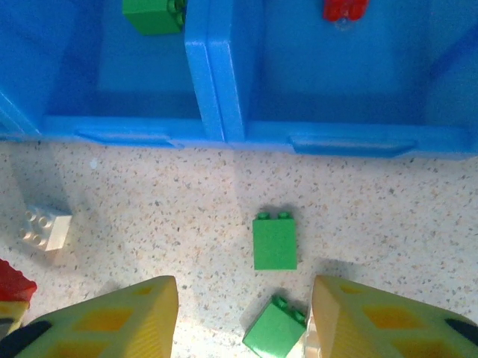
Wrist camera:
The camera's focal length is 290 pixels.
**Suppose the green lego at x=274, y=235 is moved to where the red lego at x=16, y=287 now sits. Which way does it go in the image, right or left?**
Left

**To drag the red lego at x=16, y=287 away from the centre of the photo, which way should it be pulled, left or right?**
Left

